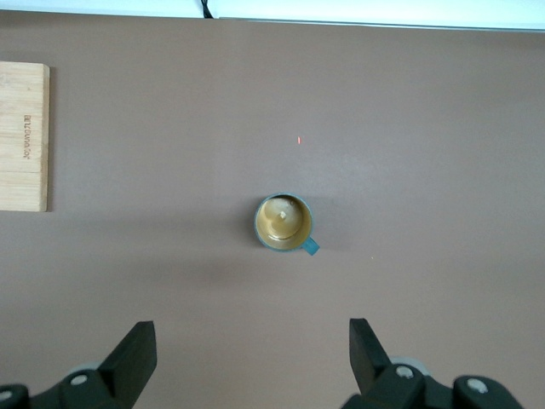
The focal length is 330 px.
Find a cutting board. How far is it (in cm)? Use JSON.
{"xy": [23, 80], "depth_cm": 52.1}
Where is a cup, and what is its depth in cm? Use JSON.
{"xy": [283, 219], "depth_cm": 54.7}
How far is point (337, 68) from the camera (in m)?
0.541
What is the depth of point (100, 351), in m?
0.555
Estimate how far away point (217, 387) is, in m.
0.558
